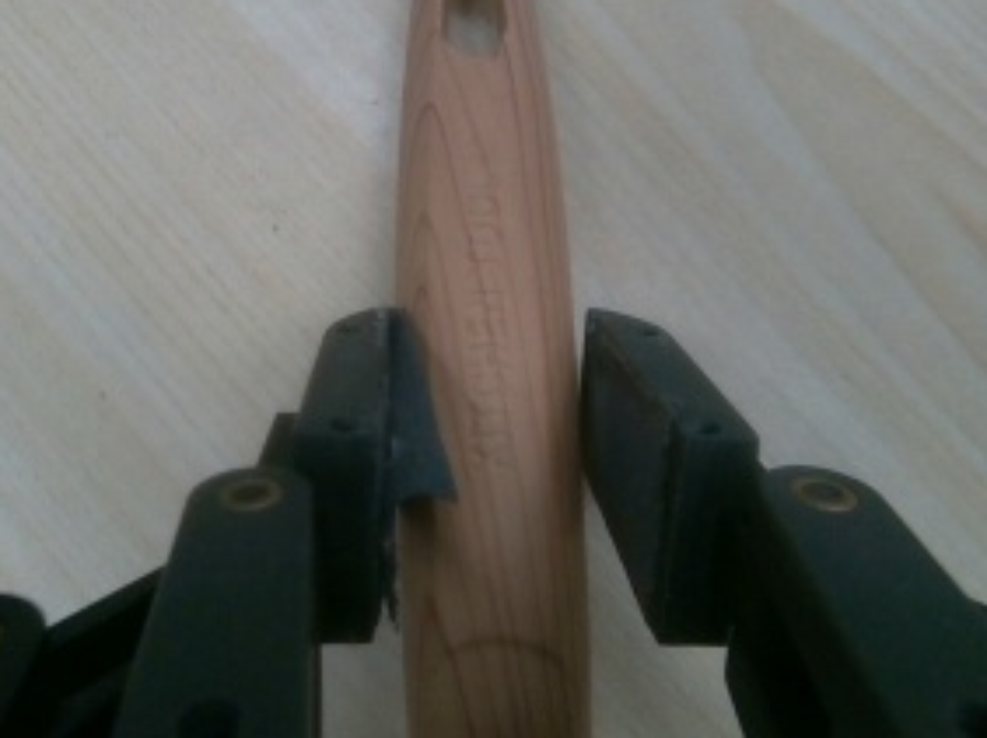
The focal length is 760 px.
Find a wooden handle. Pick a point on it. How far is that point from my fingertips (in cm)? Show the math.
Where the fingertips would meet: pixel (478, 362), depth: about 11.2 cm
Wooden handle: pixel (488, 547), depth: about 8.3 cm
Ahead = object depth - fingertip depth = 8.3 - 11.2 = -2.9 cm
Right of the fingertips: about -0.1 cm
Down from the fingertips: about 1.9 cm
Distance = sqrt(ahead^2 + right^2 + down^2) = sqrt((-2.9)^2 + (-0.1)^2 + 1.9^2) = 3.5 cm
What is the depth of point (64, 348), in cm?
11.8
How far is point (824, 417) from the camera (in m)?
0.116
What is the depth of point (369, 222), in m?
0.121
